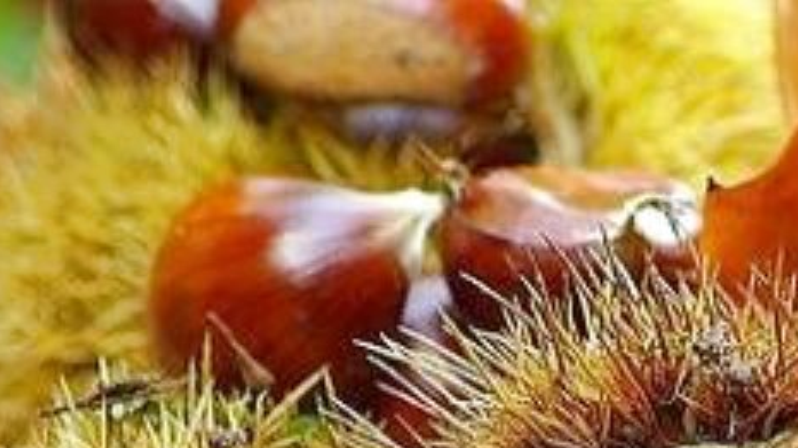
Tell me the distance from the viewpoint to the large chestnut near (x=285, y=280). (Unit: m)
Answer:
0.42m
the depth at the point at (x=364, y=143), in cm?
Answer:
46cm
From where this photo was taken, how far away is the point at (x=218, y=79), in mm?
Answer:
463mm
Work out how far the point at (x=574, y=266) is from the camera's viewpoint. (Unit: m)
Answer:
0.42m
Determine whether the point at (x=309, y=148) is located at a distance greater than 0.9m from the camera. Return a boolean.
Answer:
false
